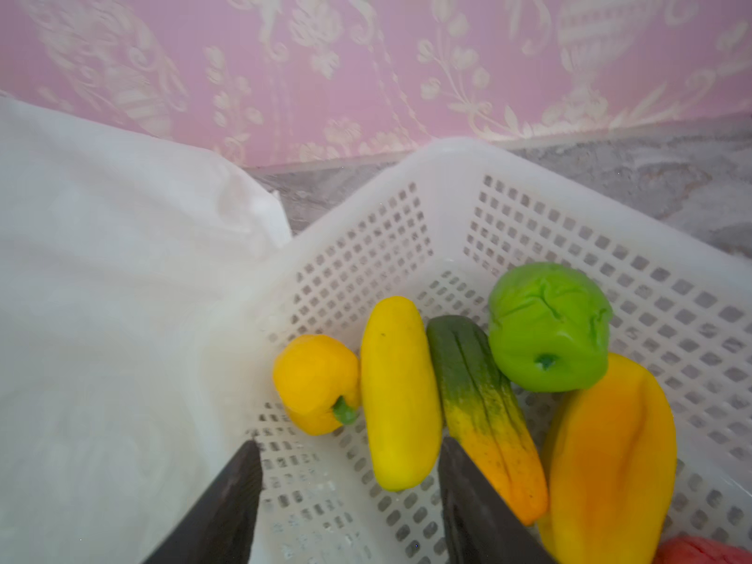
Question: If pixel rows were numbered from the bottom of the photo upward, which of the long glossy yellow toy fruit at (403, 412) or the green pepper at (550, 308) would sit on a higher-numbered row?
Answer: The green pepper

Question: After swapping the green pepper at (550, 308) with the long glossy yellow toy fruit at (403, 412), is the long glossy yellow toy fruit at (403, 412) on the right or left side of the green pepper at (550, 308), as seen by the camera?
Answer: Right

